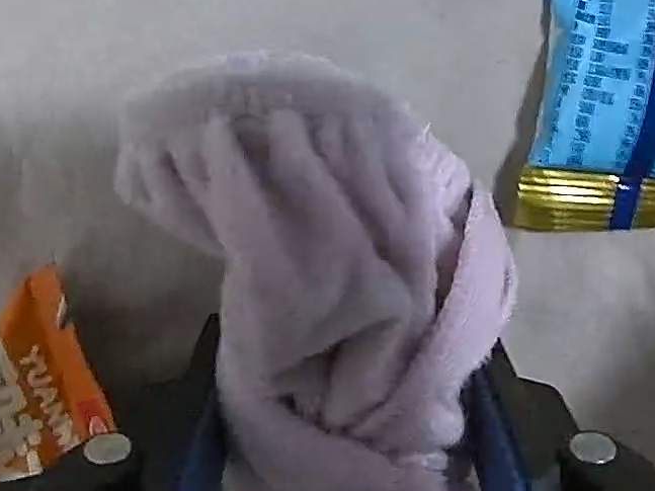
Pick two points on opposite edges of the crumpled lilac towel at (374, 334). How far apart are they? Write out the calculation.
Physical size ≈ 4.5 cm
Opposite edges: (216, 368), (511, 305)
Size in the image = √((511 − 216)² + (368 − 305)²) = 302 px
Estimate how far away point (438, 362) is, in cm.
8.4
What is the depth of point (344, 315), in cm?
8.4
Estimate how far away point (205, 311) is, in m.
0.126
